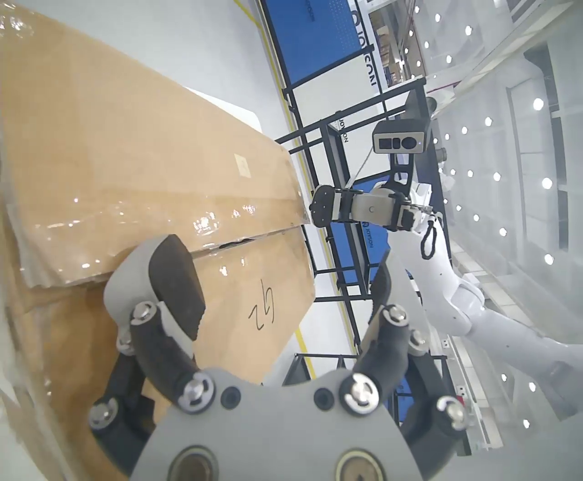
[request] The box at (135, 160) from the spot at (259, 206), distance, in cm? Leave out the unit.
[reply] 13
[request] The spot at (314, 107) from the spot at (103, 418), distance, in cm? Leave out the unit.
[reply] 315
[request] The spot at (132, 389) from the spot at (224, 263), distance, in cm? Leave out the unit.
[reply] 11
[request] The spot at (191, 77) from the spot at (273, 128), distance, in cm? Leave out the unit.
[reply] 112
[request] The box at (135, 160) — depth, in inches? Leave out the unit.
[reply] 4
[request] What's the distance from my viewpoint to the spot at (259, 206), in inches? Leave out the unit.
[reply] 9
